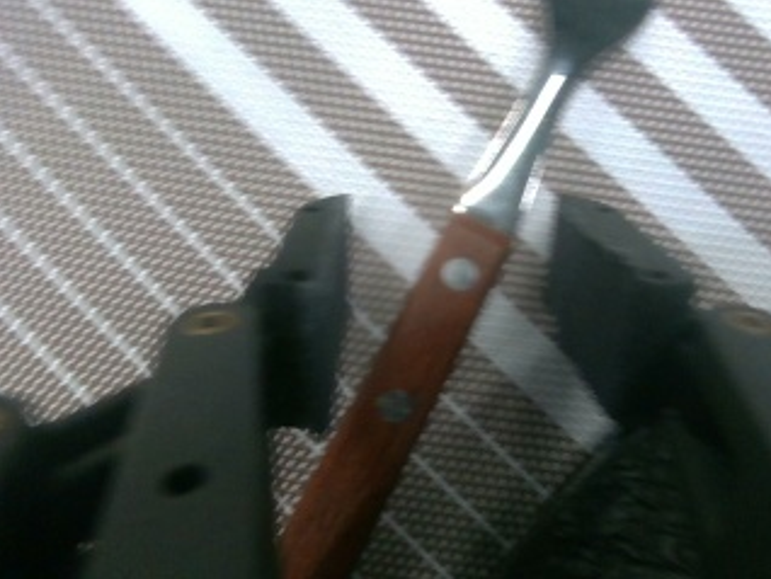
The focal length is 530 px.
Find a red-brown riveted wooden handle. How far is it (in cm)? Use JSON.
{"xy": [333, 522], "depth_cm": 9.4}
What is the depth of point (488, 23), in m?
0.11
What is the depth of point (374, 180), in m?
0.11
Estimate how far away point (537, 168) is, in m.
0.11
